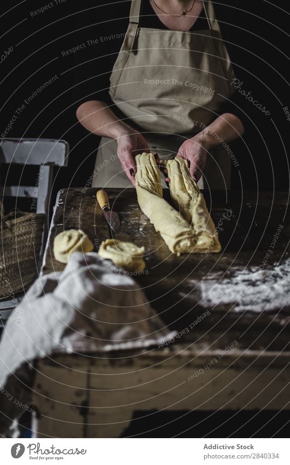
Query: Measured side to side, is the knife at pixel (x=108, y=211) larger than 0.07 meters? Reply YES or NO.
Result: NO
Query: Is the raw dough at pixel (x=185, y=201) more than 0.08 meters wide, edge to edge? Reply YES or NO.
Result: YES
Query: what is distance of the raw dough at pixel (x=185, y=201) to the camera
Round it.
Result: 2.0 meters
Query: Distance of the knife at pixel (x=108, y=211) from the lens? Round it.
Result: 1.9 meters
